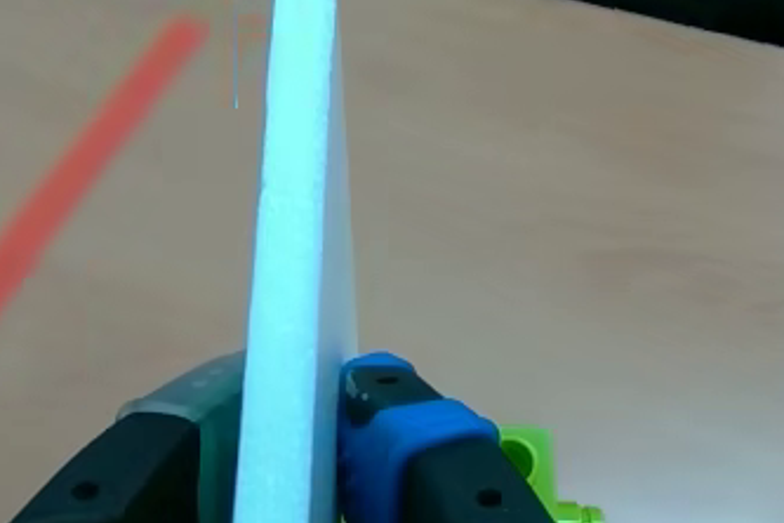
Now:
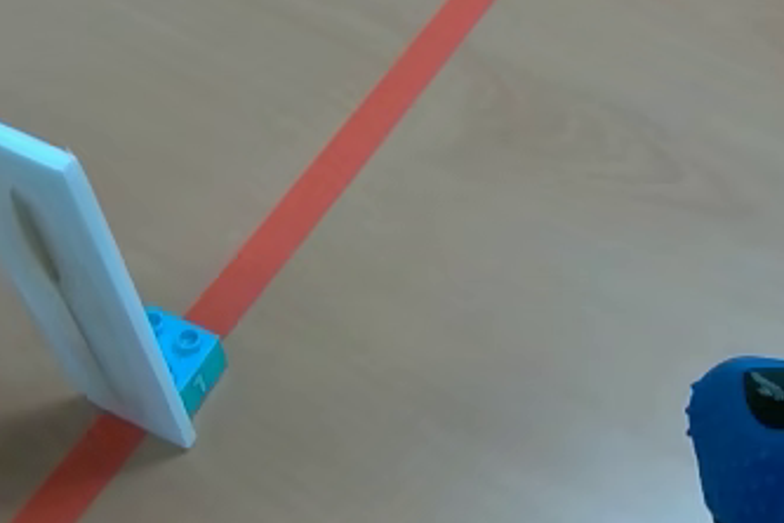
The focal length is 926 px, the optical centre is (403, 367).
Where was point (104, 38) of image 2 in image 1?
out of view
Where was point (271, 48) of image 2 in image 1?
out of view
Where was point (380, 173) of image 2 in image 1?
out of view
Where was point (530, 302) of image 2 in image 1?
out of view
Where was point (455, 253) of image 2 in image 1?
out of view
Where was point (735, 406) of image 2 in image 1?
on the gripper
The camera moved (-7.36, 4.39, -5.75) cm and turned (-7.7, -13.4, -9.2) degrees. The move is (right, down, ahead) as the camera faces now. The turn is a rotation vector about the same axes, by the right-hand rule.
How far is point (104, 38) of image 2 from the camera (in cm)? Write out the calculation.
In image 1: out of view, so can't triangulate
Estimated depth ≈ 45.0 cm
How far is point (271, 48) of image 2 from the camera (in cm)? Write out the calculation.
In image 1: out of view, so can't triangulate
Estimated depth ≈ 44.4 cm
